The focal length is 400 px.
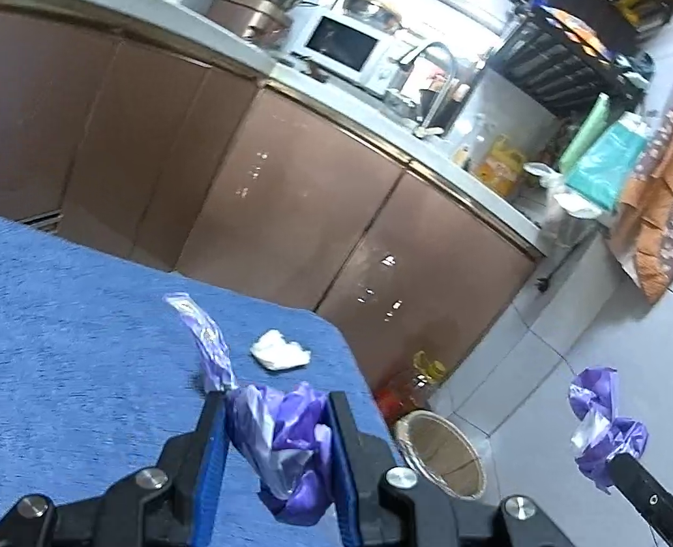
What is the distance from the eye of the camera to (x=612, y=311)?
0.800 m

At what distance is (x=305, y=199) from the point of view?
107.3 centimetres

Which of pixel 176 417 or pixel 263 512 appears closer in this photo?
pixel 263 512

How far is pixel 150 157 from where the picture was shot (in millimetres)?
719

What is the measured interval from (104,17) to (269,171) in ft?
2.278

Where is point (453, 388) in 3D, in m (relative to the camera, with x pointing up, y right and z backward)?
(-0.322, 0.344, -1.088)

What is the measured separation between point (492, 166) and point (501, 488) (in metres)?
1.106

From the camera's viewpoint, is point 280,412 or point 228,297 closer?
point 280,412

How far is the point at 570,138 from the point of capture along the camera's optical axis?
3.445 ft

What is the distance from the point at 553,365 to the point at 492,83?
1077 mm

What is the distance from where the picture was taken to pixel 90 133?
1.658ft

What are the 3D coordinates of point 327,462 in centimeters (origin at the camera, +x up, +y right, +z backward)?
(-4.6, -0.1, -9.1)

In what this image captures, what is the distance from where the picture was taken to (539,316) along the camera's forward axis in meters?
0.882

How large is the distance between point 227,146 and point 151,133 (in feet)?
1.229

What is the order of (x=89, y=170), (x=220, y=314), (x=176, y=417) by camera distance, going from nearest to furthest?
(x=176, y=417), (x=220, y=314), (x=89, y=170)

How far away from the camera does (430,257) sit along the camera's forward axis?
1.066 meters

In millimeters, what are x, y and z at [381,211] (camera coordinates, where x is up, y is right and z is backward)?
(163, 120, -1051)

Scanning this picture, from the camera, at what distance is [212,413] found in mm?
97

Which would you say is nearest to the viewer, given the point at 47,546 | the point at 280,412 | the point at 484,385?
the point at 47,546

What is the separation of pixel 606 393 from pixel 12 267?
54.2 centimetres

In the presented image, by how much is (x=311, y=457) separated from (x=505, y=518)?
0.049 m

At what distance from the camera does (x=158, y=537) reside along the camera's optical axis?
0.055m

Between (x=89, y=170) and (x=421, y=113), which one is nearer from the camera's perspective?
(x=89, y=170)
